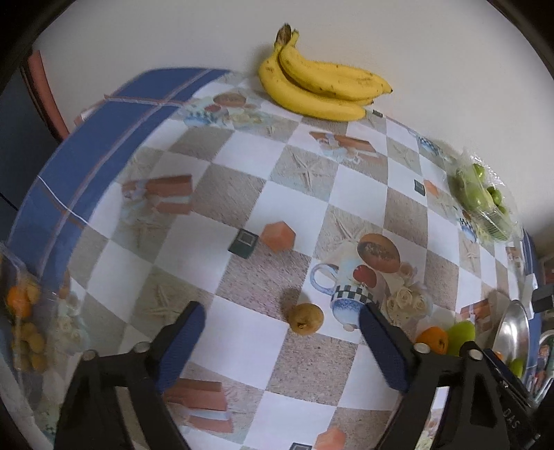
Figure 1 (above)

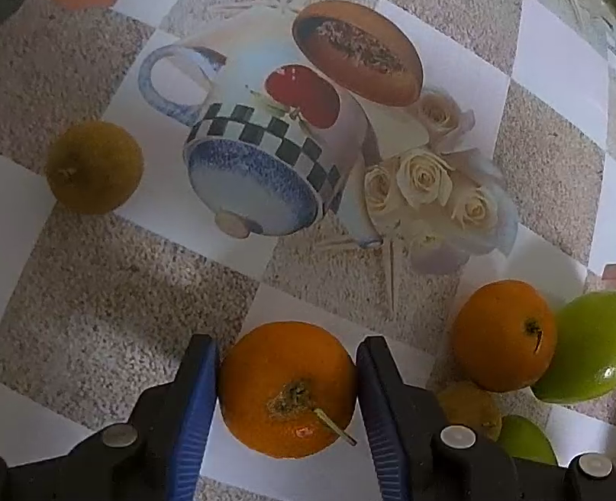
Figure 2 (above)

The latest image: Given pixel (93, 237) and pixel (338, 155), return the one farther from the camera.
Pixel (338, 155)

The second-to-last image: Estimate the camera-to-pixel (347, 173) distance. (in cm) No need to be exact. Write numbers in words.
Twenty-three centimetres

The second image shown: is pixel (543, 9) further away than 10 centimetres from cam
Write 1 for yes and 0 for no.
1

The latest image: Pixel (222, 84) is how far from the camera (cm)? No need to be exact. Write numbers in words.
Fourteen centimetres

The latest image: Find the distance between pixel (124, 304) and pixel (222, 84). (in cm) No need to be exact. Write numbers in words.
Eight centimetres

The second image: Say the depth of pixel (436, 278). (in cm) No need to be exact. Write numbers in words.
Sixteen centimetres

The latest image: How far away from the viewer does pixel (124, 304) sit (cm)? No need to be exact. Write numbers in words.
Thirteen centimetres

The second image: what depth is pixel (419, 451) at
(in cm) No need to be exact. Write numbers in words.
Eight centimetres

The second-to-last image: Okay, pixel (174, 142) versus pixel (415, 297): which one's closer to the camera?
Pixel (415, 297)

